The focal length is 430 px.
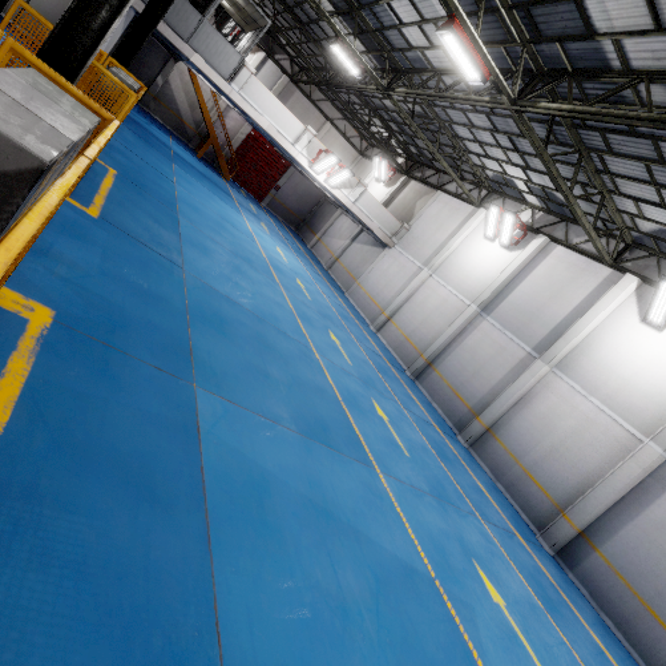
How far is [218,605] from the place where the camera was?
11.8 ft

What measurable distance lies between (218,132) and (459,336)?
22339 mm

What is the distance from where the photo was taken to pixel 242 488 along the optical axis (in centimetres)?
493

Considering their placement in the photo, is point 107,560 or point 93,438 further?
point 93,438

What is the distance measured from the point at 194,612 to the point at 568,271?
1670 centimetres

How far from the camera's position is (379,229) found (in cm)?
2344

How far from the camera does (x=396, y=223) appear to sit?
933 inches

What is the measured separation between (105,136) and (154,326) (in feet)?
11.8

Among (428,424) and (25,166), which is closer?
(25,166)

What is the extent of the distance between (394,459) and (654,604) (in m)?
7.42

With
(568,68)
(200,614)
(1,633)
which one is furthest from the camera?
(568,68)

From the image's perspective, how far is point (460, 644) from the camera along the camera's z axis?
5.78 m

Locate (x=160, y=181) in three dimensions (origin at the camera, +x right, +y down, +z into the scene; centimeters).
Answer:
(-581, -513, 1378)

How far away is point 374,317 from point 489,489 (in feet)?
36.5

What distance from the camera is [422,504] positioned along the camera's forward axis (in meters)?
8.48

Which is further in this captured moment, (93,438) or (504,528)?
(504,528)

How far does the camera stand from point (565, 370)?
47.8 feet

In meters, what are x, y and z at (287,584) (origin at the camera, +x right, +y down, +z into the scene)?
(-0.45, 2.43, 4.34)

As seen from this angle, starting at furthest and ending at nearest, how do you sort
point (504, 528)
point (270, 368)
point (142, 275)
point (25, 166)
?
point (504, 528) → point (270, 368) → point (142, 275) → point (25, 166)

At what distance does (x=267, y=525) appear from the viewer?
4769 mm

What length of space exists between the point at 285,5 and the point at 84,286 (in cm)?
2134

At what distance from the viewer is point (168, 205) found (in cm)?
1213

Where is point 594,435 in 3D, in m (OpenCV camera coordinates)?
(7.77, 2.97, 13.15)
